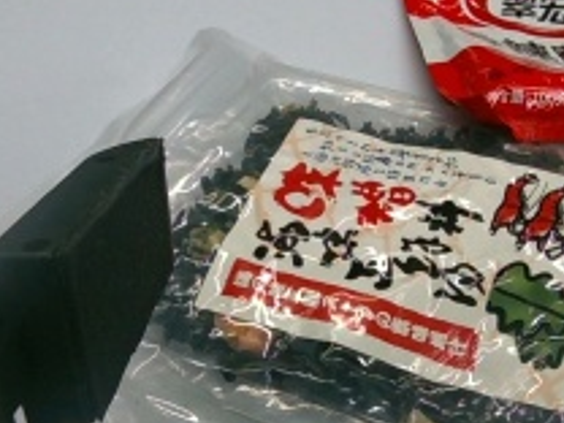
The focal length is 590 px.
Depth of the seaweed packet at (372, 272) from the viewer, in inches? Round it.
~7 inches.
Along the viewing direction, how far away is the spot at pixel (410, 215), in inches? Round it.
~8 inches.
If you measured straight from the seaweed packet at (372, 272) to the spot at pixel (120, 226) with a ruler, what would you get, in inches? Round it.
~4 inches.
